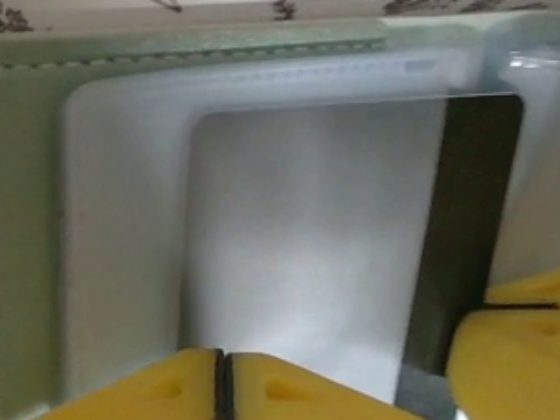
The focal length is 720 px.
1. depth from camera for the pale credit card near x=313, y=237
About 10.9 centimetres.
2. Kindly provide the distance between the pale credit card near x=313, y=237 and pixel x=0, y=252.
About 4.5 centimetres.
3. Which is farther away in this picture, pixel x=472, y=309 or pixel x=182, y=303?
Pixel x=472, y=309.
4. Find the distance between pixel x=15, y=230 and the camera.
About 8.7 centimetres.
5. How distant is pixel x=15, y=230 from pixel x=160, y=35?
About 3.0 centimetres.
